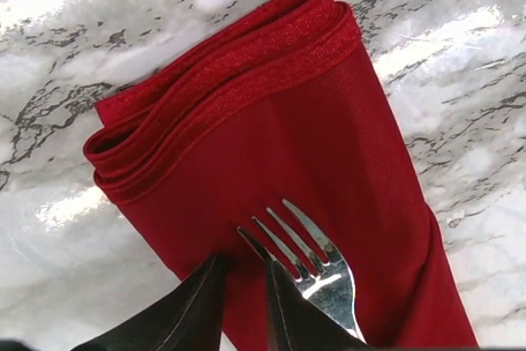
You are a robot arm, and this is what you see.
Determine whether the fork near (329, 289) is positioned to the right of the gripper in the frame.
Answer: Yes.
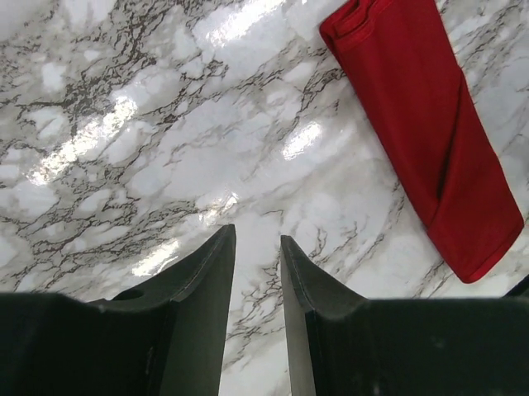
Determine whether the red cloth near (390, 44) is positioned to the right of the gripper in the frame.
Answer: Yes.
